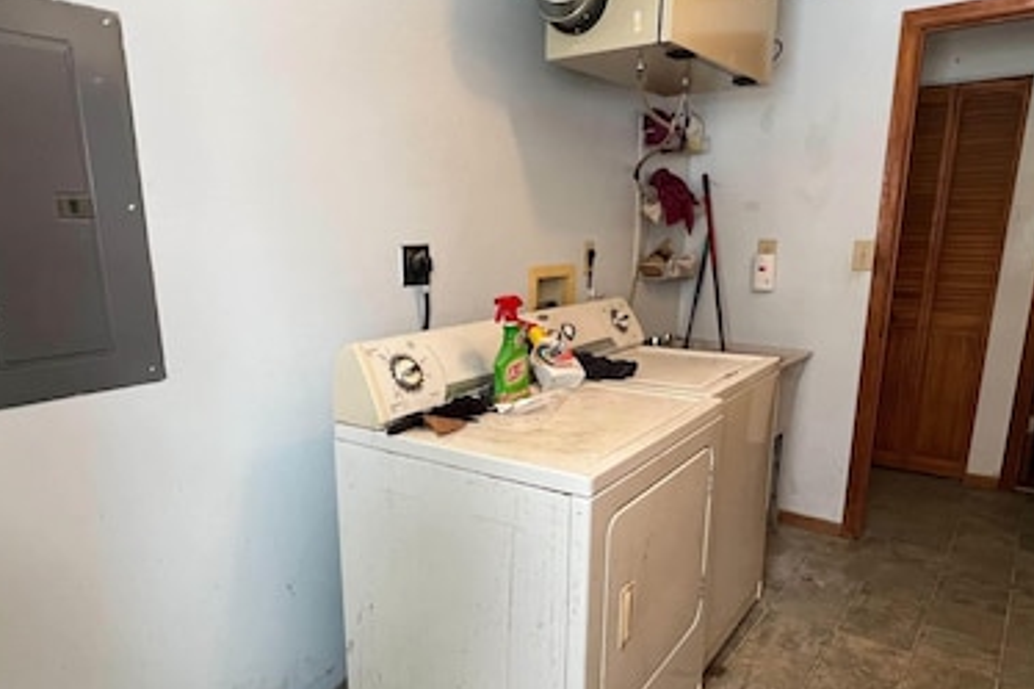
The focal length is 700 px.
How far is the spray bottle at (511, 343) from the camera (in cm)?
171.4
